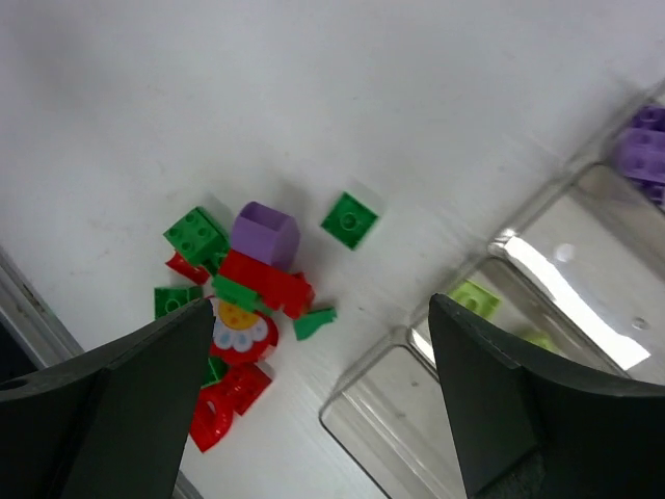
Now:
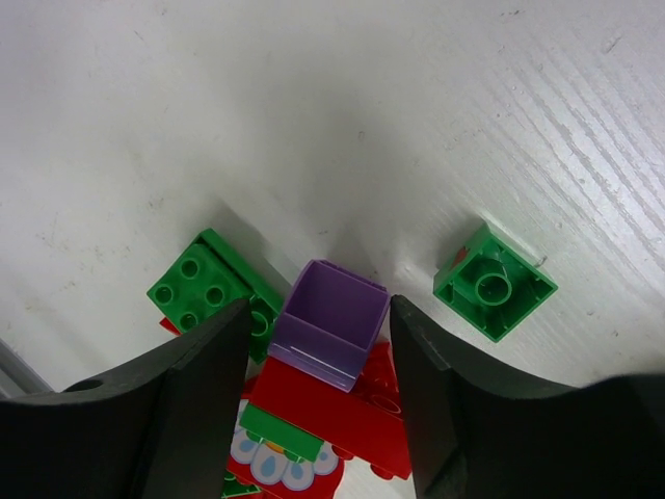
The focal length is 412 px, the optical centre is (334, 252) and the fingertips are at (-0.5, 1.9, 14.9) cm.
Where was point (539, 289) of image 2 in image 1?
[370, 218]
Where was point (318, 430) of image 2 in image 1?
[254, 286]
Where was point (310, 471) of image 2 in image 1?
[250, 338]
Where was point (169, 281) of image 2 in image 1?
[177, 226]
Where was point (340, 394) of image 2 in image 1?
[266, 267]
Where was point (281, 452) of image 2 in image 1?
[233, 328]
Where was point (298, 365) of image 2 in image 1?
[244, 251]
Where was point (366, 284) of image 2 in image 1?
[279, 213]
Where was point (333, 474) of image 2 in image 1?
[264, 340]
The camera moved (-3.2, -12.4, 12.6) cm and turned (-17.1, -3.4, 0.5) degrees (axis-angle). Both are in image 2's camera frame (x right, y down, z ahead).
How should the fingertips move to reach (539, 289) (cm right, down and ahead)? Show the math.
In image 1: (370, 218)
Lens distortion: small
Corrected for the turn = (370, 218) rotated by (17.1, 3.4, -0.5) degrees = (398, 86)
Shift in y = 86 − 289 = -203 px
Pixels from centre = 86 − 252 = -166 px
Depth = (focal length × move down − pixels from centre × move ahead) ÷ shift = (412 × (-12.4) − (-166) × 12.6) ÷ (-203) = (-5108.8 − (-2091.6)) ÷ (-203) = -3017.2 ÷ (-203) = 14.9 cm
Right of the camera = (x − centre x) × depth ÷ focal length = (539 − 334) × 14.9 ÷ 412 = 7.4 cm
Down from the camera = (y − centre y) × depth ÷ focal length = (289 − 252) × 14.9 ÷ 412 = 1.3 cm
Offset = (right, down, depth) − fingertips = (7.4, 1.3, 14.9) − (-0.5, 1.9, 14.9) = (7.9, -0.6, 0.0) cm
If I closed now, would that point be between the fingertips? no
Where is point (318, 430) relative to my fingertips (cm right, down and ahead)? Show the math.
In image 1: (254, 286)
Lens distortion: small
Corrected for the turn = (254, 286) rotated by (17.1, 3.4, -0.5) degrees = (278, 162)
Shift in y = 162 − 430 = -268 px
Pixels from centre = 162 − 252 = -90 px
Depth = (focal length × move down − pixels from centre × move ahead) ÷ shift = (412 × (-12.4) − (-90) × 12.6) ÷ (-268) = (-5108.8 − (-1134)) ÷ (-268) = -3974.8 ÷ (-268) = 14.8 cm
Right of the camera = (x − centre x) × depth ÷ focal length = (318 − 334) × 14.8 ÷ 412 = -0.6 cm
Down from the camera = (y − centre y) × depth ÷ focal length = (430 − 252) × 14.8 ÷ 412 = 6.4 cm
Offset = (right, down, depth) − fingertips = (-0.6, 6.4, 14.8) − (-0.5, 1.9, 14.9) = (-0.1, 4.5, -0.1) cm
If I closed now, would that point be between the fingertips? no
